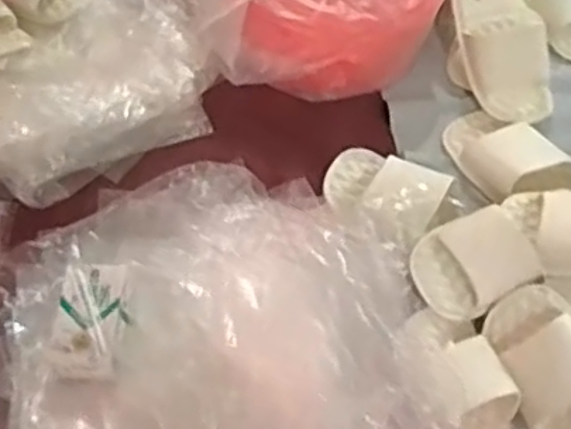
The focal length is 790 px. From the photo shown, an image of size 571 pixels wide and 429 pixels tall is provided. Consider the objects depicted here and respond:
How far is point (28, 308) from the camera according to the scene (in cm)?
81.0

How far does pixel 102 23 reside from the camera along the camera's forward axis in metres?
0.947

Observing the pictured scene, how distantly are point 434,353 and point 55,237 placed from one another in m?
0.409

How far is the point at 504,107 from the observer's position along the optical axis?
964 millimetres

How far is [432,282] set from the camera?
830mm

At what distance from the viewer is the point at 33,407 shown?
0.756m

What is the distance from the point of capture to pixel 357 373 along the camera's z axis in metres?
0.746

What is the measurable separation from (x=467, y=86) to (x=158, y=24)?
0.390 meters

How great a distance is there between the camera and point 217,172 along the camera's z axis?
85.4cm

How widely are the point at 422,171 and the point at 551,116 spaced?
0.199 meters

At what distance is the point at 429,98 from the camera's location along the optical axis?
99.4 centimetres

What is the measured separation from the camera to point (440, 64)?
1.008m

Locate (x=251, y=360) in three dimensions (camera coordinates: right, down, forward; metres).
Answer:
(-0.032, 0.130, 0.734)

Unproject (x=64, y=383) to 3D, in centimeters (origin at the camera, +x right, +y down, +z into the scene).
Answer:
(-21.5, 16.0, 77.3)

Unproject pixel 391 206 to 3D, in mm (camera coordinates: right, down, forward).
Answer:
(112, -11, 854)
